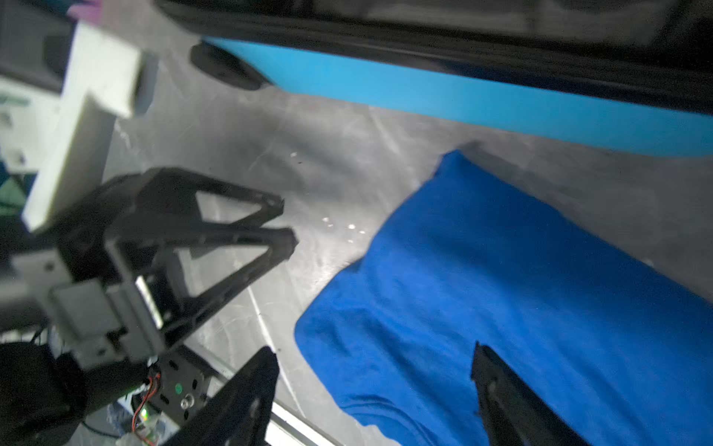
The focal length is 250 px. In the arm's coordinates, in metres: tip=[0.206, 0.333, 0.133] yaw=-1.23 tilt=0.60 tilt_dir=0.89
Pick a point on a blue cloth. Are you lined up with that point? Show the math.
Blue cloth: at (476, 267)
Spot straight below the gripper: (411, 291)
Gap right in the picture ≈ 0.046 m
Gap up in the picture ≈ 0.019 m
Picture right, in the arm's axes = (cos(yaw), sin(yaw)) = (cos(-1.23), sin(-1.23)) = (0.334, -0.942)
Picture up, in the arm's axes = (-sin(yaw), cos(yaw)) = (0.942, 0.334)
Move = gap right × picture right + gap up × picture up = 0.046 × (0.334, -0.942) + 0.019 × (0.942, 0.334) = (0.033, -0.037) m
New position = tip + move = (0.206, 0.333) + (0.033, -0.037) = (0.239, 0.296) m
Distance to move = √(0.033² + (-0.037)²) = 0.050 m
Lined up (within 0.02 m)? 0.050 ≥ 0.02, so no
